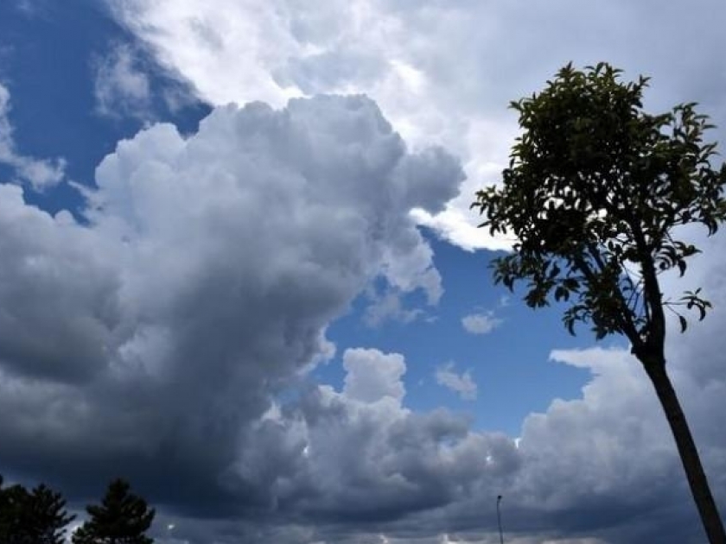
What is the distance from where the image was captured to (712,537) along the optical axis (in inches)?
435

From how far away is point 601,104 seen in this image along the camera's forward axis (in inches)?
552

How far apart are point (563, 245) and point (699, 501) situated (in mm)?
5035

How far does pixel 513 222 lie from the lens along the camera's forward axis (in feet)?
49.6

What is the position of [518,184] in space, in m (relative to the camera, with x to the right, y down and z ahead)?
(3.20, -1.80, 14.87)

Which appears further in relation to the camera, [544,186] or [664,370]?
[544,186]

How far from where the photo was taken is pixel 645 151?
13.7 metres

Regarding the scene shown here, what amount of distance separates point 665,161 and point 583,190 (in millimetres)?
1612

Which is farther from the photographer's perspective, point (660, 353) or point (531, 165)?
point (531, 165)

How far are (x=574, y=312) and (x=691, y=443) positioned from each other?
10.5 ft

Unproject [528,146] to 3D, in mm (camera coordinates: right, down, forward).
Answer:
(3351, -2528, 14600)

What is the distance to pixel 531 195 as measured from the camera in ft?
48.8

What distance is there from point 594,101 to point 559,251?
297cm

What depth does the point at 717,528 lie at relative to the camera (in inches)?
435

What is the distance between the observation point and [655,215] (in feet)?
44.3

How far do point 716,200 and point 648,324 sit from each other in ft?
9.22

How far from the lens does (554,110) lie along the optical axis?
1419 cm

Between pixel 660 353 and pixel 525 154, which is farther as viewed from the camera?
pixel 525 154

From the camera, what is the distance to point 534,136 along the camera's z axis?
14.5 meters

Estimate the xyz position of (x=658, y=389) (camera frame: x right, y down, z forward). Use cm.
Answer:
(489, 194, 1198)

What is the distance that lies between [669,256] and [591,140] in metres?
2.58
